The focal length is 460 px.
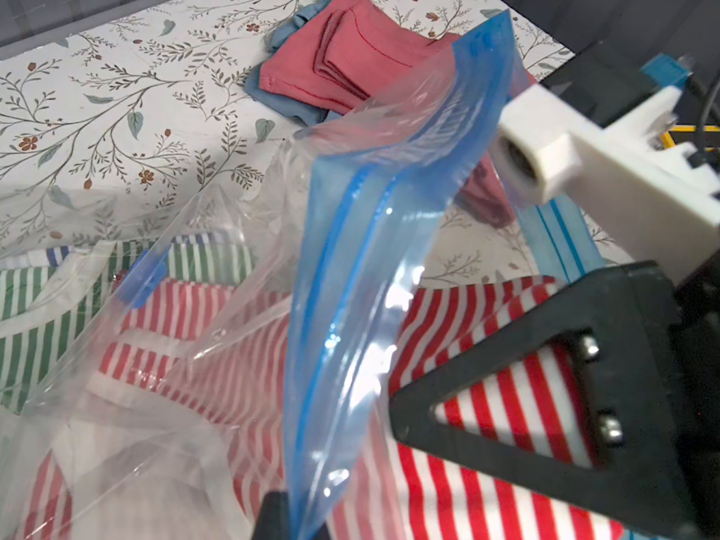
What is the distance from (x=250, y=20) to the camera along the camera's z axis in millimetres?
490

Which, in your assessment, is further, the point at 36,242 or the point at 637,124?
the point at 36,242

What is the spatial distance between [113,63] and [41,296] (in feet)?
0.807

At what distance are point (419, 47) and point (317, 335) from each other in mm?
468

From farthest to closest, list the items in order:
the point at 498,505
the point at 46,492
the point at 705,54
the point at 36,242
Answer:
the point at 705,54
the point at 36,242
the point at 46,492
the point at 498,505

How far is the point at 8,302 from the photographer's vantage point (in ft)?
0.923

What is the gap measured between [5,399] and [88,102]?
26.1cm

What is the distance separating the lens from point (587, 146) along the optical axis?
0.166 m

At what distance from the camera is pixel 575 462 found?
14.3cm

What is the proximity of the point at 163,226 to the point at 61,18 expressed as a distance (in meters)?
0.289

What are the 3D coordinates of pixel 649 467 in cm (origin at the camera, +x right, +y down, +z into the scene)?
(7.0, 4.5, 12.9)

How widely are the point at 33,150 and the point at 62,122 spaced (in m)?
0.037

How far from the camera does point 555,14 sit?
62.3cm

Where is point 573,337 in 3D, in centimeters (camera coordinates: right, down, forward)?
(6.0, 1.8, 14.6)

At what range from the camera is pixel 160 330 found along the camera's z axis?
0.283m

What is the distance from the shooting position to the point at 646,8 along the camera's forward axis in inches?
22.02

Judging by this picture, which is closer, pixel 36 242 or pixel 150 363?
pixel 150 363

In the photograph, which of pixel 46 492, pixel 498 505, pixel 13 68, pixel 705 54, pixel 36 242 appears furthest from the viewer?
pixel 705 54

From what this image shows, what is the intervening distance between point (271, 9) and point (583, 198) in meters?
0.446

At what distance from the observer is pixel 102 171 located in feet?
1.180

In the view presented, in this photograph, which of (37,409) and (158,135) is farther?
(158,135)

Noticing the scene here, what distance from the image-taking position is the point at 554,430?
0.483ft

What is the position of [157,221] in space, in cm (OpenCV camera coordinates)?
(-16.5, -3.7, 35.1)
